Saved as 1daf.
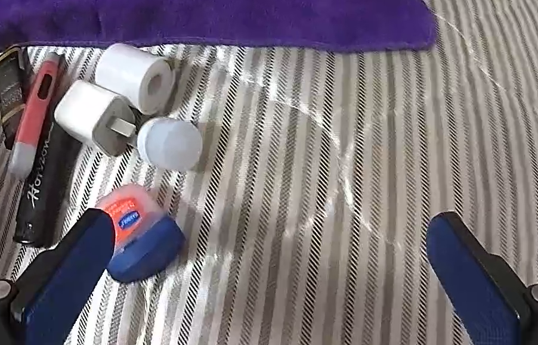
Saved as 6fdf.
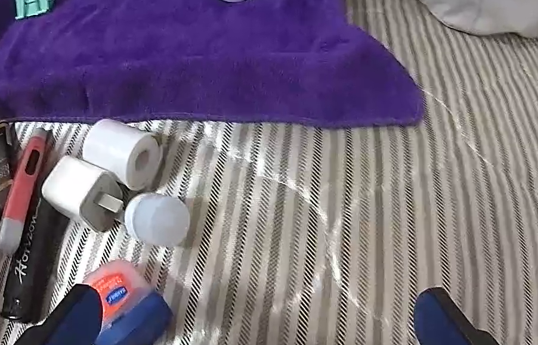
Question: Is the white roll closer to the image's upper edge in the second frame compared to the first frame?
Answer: no

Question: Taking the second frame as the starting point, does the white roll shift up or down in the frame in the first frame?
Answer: up

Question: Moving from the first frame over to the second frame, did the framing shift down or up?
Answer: up

